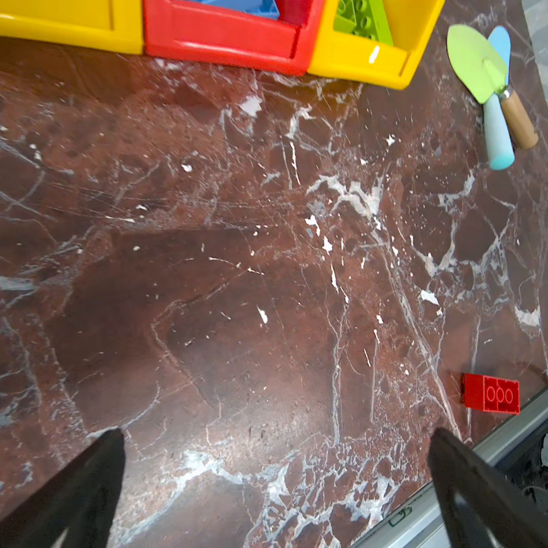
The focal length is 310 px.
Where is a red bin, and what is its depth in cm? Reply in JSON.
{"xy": [191, 31], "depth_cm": 19.2}
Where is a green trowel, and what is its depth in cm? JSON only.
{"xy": [480, 67], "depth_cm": 39.8}
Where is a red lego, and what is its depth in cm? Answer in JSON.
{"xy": [492, 394], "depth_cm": 31.1}
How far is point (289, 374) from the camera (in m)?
0.23
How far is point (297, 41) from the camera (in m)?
0.22
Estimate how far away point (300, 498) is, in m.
0.23
